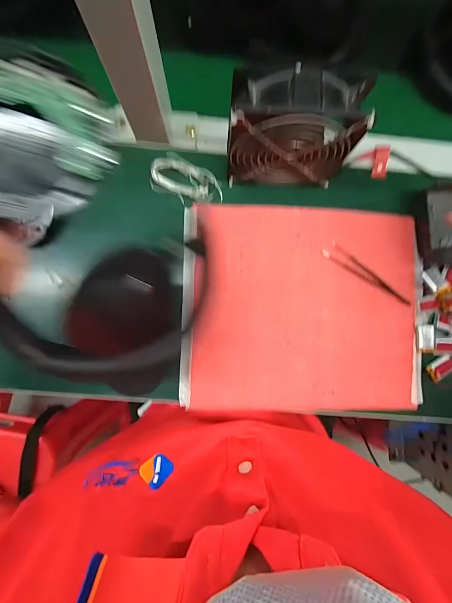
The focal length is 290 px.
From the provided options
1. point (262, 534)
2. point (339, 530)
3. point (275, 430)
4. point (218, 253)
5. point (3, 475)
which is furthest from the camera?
point (3, 475)

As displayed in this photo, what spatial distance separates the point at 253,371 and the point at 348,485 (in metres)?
0.136

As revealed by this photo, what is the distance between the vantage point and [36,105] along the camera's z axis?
6.18 inches

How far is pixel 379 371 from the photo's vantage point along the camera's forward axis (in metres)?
0.341

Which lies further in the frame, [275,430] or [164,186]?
[164,186]

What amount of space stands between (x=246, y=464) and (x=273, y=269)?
20.2 cm

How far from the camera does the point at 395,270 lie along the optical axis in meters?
0.345

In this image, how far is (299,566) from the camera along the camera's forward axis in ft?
0.551

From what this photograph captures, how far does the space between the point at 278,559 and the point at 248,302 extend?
0.739 ft

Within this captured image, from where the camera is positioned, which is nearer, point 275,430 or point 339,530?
point 339,530

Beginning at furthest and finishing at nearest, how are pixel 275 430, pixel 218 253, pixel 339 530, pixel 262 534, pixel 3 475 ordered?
pixel 3 475
pixel 218 253
pixel 275 430
pixel 339 530
pixel 262 534

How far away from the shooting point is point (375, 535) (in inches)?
8.29

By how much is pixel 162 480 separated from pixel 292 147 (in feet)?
1.034

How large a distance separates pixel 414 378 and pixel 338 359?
0.094 m

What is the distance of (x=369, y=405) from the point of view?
1.110 ft

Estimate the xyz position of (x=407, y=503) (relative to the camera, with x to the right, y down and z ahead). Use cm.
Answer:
(15.5, 17.2, 24.9)

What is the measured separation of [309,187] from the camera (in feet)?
1.206

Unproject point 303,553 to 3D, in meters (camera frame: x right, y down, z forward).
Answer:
(0.045, 0.146, 0.170)

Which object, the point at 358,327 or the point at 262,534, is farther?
the point at 358,327

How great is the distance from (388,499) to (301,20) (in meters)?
0.510

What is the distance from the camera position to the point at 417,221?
1.155 feet

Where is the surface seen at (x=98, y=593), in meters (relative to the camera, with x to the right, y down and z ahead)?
(-0.064, 0.146, 0.146)

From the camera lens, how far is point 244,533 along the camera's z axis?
18.2cm
